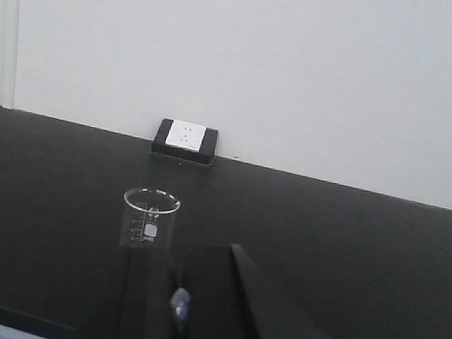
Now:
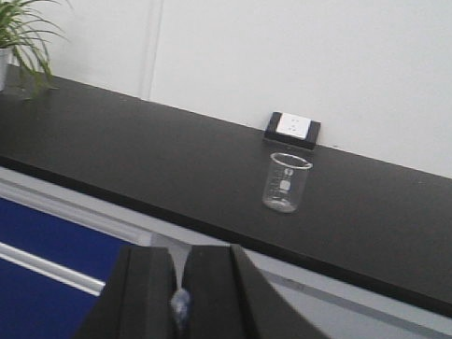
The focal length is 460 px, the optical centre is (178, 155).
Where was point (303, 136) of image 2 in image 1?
[197, 149]
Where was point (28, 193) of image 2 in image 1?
out of view
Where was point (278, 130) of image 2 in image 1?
[168, 141]
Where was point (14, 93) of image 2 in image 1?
out of view
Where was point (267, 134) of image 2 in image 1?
[155, 146]
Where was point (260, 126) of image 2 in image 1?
[148, 136]
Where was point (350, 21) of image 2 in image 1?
[245, 8]
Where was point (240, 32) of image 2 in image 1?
[117, 21]
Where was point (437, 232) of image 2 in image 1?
[351, 276]
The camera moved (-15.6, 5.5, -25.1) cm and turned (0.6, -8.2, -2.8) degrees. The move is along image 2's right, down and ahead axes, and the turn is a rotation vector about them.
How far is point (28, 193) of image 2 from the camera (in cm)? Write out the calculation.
Same point in image 1: out of view, so can't triangulate
Depth by eye ≈ 91.0 cm
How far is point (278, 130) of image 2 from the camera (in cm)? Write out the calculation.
Same point in image 1: (168, 141)
Lens distortion: small
Corrected for the turn = (168, 141) rotated by (-0.6, 8.2, 2.8) degrees = (235, 147)
Parallax in x = 235 − 278 = -43 px
Pixels from centre = 235 − 178 = 57 px
Depth = (focal length × move right − pixels from centre × move ahead) ÷ parallax = (460 × (-15.6) − 57 × (-25.1)) ÷ (-43) = (-7176 − (-1430.7)) ÷ (-43) = -5745.3 ÷ (-43) = 133.6 cm
